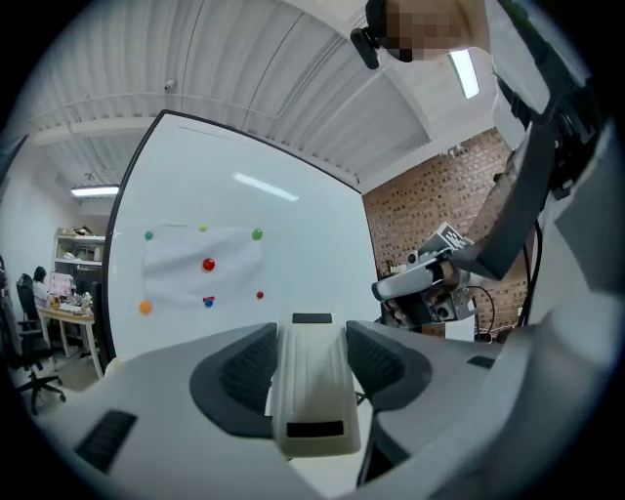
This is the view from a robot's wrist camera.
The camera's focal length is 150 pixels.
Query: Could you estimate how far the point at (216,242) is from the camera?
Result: 387 millimetres
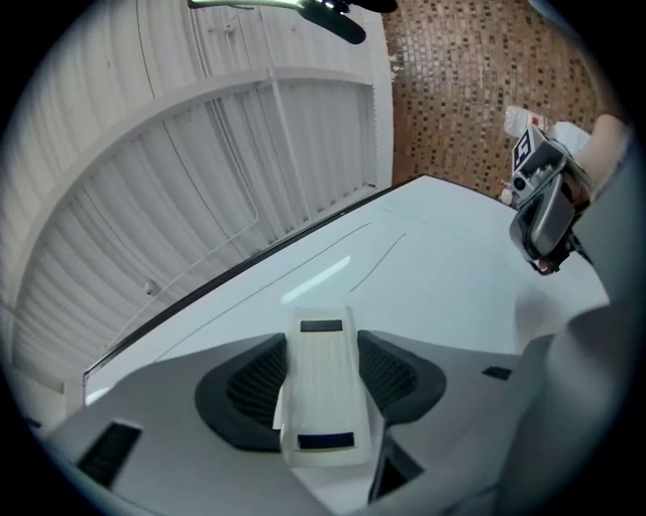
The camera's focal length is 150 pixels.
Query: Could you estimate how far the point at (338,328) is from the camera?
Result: 113 millimetres
